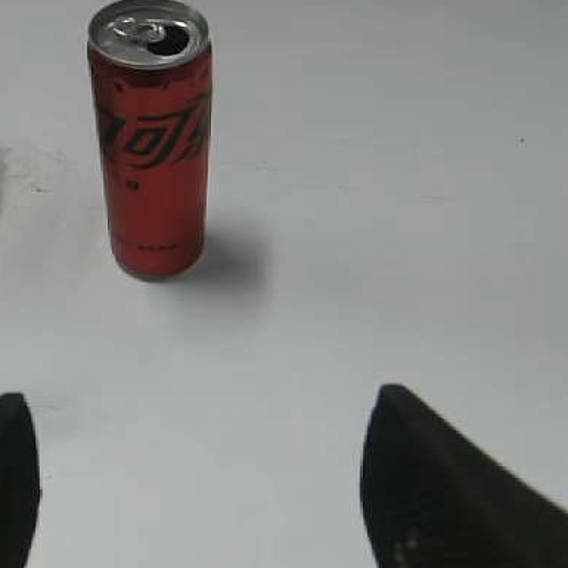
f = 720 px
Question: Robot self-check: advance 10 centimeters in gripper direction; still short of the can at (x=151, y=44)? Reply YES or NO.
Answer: YES

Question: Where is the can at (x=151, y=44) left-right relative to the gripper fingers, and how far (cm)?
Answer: left: 1.8 centimeters

